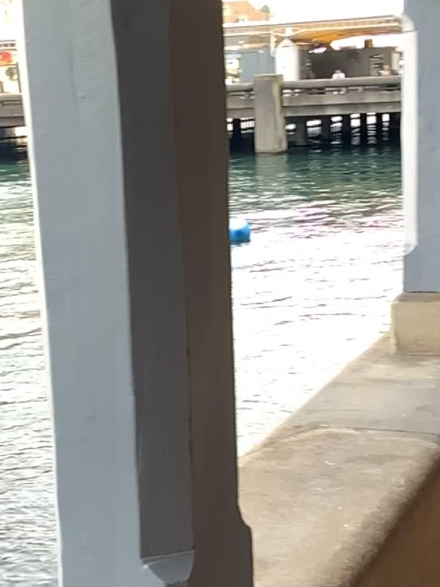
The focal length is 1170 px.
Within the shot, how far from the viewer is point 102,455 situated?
1.48m

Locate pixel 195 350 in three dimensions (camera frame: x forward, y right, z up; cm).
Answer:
(148, -3, -7)

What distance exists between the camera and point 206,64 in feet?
4.80

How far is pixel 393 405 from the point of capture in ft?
9.74

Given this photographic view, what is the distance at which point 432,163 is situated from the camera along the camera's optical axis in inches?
134

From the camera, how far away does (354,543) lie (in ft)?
6.95

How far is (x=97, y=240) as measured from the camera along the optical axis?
56.2 inches

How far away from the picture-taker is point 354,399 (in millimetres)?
3017

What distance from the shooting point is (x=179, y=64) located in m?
1.42

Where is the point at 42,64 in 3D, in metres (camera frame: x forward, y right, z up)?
(1.43, -0.22, 0.28)

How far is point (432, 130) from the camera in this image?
339 cm
